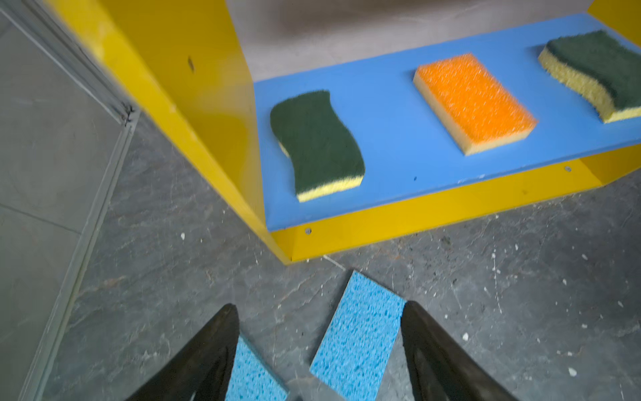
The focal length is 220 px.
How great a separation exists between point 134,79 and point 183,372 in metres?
0.090

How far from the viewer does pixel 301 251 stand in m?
0.327

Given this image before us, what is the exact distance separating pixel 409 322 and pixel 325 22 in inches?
20.89

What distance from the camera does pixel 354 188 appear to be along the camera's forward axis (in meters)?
0.219

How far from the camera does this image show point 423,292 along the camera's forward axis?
0.994 feet

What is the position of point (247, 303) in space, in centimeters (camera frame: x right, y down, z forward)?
(-10.1, 14.6, 31.2)

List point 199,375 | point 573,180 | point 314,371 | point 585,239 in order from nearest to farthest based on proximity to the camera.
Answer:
point 199,375, point 314,371, point 585,239, point 573,180

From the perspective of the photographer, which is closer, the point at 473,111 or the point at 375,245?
the point at 473,111

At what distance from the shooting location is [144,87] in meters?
0.082

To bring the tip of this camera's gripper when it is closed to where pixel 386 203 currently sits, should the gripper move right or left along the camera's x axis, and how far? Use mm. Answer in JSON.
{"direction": "right", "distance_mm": 65}

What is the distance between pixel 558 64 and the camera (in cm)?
25.8

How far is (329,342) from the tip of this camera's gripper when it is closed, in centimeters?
21.8

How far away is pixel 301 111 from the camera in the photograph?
240mm

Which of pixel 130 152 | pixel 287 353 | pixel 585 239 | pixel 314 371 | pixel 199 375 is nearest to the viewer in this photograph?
pixel 199 375

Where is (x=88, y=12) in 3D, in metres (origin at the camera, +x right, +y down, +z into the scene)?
(-0.065, -0.047, 0.062)

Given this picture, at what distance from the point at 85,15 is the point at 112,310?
402mm

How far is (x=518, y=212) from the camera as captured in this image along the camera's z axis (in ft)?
1.126

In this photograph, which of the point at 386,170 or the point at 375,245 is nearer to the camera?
the point at 386,170

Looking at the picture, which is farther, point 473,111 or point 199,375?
point 473,111

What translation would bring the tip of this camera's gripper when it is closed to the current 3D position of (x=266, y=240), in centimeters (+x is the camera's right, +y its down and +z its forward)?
(-5.6, -0.3, 13.7)

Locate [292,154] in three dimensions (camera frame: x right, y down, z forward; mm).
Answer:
(-26, -34, 217)

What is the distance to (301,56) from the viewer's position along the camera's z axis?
20.10 inches

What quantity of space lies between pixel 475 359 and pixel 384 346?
4.25 inches

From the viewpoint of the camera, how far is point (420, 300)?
30.0cm

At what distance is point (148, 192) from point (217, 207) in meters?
0.141

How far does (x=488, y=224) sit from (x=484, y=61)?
0.214 meters

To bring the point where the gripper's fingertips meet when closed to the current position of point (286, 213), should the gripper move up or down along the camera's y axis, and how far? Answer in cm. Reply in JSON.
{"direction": "up", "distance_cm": 3.2}
